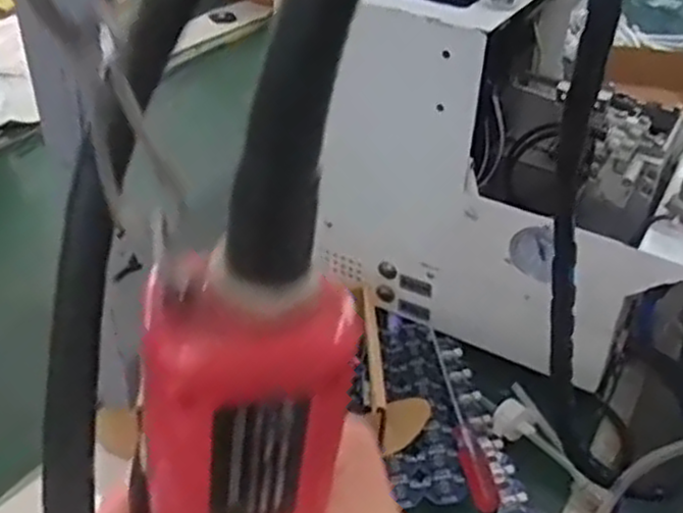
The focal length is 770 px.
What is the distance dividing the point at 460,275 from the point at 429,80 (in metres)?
0.16

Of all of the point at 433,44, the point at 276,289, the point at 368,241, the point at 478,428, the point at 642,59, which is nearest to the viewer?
the point at 276,289

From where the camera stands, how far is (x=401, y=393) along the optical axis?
0.59 m

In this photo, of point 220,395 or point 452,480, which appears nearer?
point 220,395

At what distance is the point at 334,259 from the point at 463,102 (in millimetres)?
197

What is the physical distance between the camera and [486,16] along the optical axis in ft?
1.65

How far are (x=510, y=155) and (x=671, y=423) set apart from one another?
0.24 m

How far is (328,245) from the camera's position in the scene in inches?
25.84

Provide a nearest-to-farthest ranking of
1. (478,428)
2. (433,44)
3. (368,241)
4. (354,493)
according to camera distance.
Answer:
1. (354,493)
2. (433,44)
3. (478,428)
4. (368,241)

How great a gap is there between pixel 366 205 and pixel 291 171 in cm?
48.5

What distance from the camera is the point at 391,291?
2.112 ft

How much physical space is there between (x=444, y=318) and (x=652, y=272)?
0.578ft

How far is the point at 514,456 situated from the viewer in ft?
1.81

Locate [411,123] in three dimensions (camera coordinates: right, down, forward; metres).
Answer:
(0.051, -0.096, 0.554)

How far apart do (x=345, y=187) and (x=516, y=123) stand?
0.15m

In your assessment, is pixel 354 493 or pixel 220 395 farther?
pixel 354 493

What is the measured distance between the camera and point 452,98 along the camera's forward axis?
0.52 metres

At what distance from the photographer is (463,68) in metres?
0.50

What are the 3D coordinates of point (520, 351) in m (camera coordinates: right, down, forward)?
(0.141, 0.075, 0.603)

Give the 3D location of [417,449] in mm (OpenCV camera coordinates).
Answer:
(54, 137, 548)

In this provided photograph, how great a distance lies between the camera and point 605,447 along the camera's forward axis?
22.55 inches

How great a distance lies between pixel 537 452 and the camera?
0.55 m

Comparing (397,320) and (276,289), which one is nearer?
(276,289)
